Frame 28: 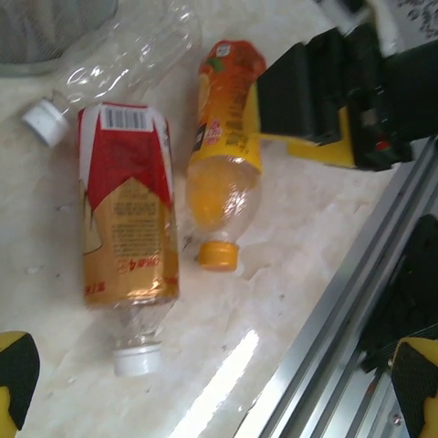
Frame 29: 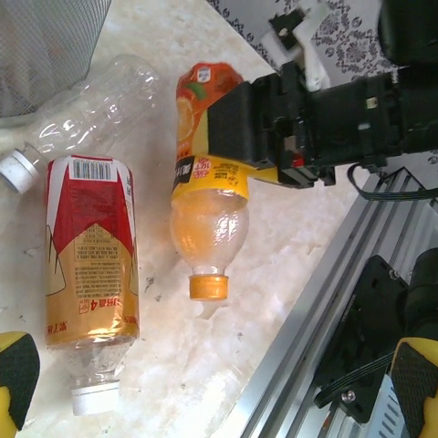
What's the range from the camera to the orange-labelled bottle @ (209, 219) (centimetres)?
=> 26.8
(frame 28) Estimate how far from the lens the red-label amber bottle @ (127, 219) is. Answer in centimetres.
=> 22.6
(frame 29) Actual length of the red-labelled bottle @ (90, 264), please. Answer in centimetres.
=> 17.8
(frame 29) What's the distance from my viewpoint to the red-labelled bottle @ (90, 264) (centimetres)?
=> 24.3
